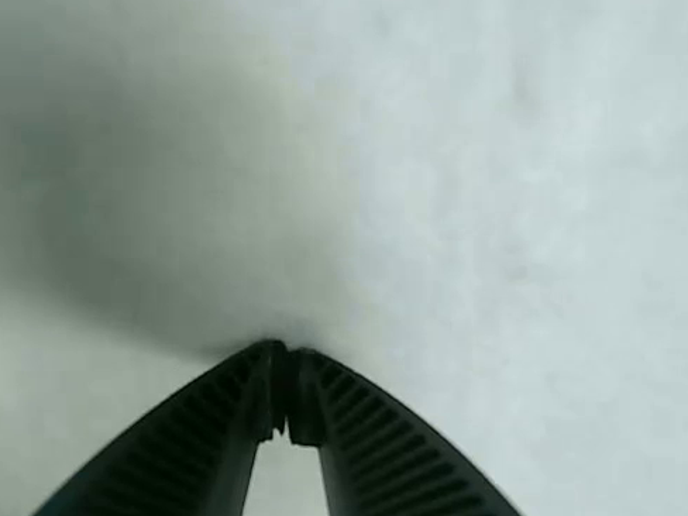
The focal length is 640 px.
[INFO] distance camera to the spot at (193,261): 5 in
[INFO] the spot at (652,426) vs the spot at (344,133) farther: the spot at (652,426)
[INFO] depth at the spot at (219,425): 4 in
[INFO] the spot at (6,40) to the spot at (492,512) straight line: 4 in
